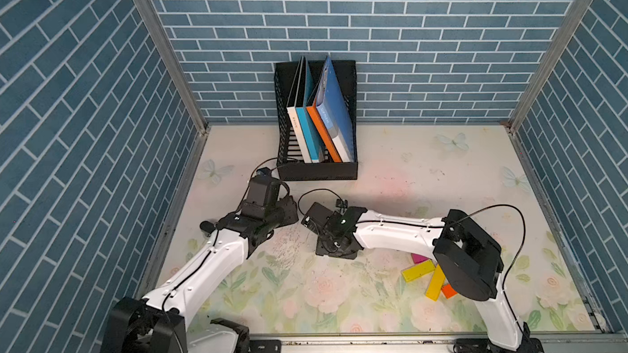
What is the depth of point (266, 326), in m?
0.803
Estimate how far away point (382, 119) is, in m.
1.266
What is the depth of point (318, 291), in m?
0.853
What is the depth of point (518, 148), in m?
1.238
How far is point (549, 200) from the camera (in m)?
1.084
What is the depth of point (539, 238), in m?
0.962
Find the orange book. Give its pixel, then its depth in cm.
(335, 158), 101.3 cm
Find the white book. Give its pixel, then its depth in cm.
(294, 115), 86.2 cm
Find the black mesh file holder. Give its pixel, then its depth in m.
(289, 163), 1.124 m
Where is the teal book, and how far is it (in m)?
(309, 125), 0.898 m
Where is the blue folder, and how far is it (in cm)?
(332, 111), 90.3 cm
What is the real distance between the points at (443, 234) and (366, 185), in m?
0.549
